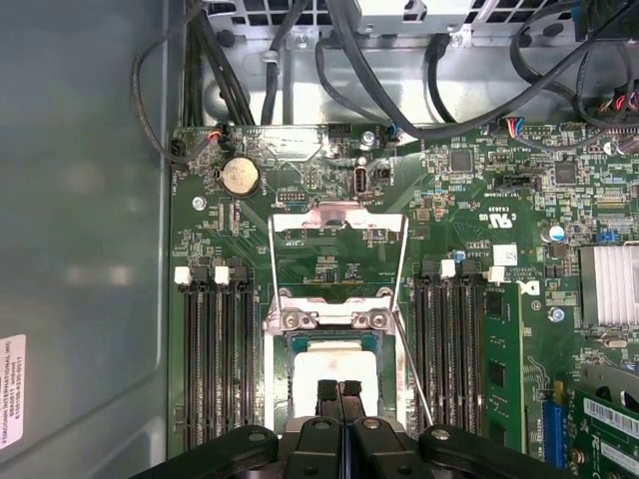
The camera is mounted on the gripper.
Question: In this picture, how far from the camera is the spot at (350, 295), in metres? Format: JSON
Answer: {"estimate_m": 0.215}

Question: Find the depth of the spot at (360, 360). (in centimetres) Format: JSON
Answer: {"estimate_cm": 20.5}

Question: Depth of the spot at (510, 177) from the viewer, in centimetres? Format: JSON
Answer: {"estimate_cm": 21.1}

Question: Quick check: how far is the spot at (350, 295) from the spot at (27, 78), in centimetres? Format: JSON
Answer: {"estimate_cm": 16.3}

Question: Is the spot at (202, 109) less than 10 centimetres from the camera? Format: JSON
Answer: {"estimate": false}

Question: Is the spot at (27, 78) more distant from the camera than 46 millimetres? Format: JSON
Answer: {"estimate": true}

